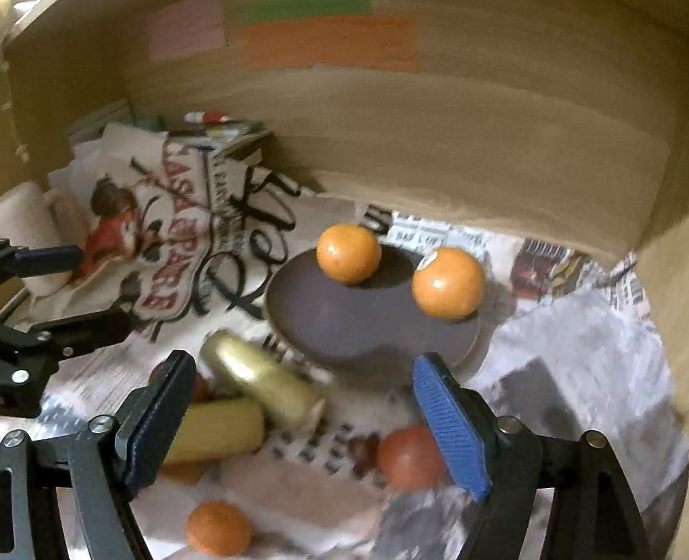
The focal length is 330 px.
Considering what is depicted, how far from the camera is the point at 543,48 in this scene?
0.228 m

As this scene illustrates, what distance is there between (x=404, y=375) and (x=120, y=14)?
627 millimetres

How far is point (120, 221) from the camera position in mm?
353

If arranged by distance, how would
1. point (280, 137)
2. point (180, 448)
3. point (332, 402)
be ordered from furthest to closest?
point (280, 137) → point (332, 402) → point (180, 448)

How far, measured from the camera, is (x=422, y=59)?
28.5 centimetres

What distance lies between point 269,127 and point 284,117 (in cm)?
2.7

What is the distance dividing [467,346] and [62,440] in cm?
26.6

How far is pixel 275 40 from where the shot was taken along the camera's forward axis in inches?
12.35

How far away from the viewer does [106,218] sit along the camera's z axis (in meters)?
0.354

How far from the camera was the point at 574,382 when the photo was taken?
242 millimetres

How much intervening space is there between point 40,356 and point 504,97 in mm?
409

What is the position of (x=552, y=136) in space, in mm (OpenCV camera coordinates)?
(227, -148, 282)

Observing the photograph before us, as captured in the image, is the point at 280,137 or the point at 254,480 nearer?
the point at 254,480

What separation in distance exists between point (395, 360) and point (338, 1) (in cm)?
36.0

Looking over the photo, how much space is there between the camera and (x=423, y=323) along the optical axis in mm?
297

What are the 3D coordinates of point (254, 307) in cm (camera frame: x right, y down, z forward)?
(-8.5, 2.6, 31.1)

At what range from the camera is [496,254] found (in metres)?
0.376

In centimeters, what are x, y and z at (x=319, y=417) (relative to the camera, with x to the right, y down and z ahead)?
(-1.6, 10.0, 22.9)

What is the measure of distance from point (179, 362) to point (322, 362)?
0.518 feet

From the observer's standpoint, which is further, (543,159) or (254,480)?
(543,159)

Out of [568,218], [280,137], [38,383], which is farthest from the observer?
[280,137]

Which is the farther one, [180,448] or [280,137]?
[280,137]

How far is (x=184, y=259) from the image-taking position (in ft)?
1.203
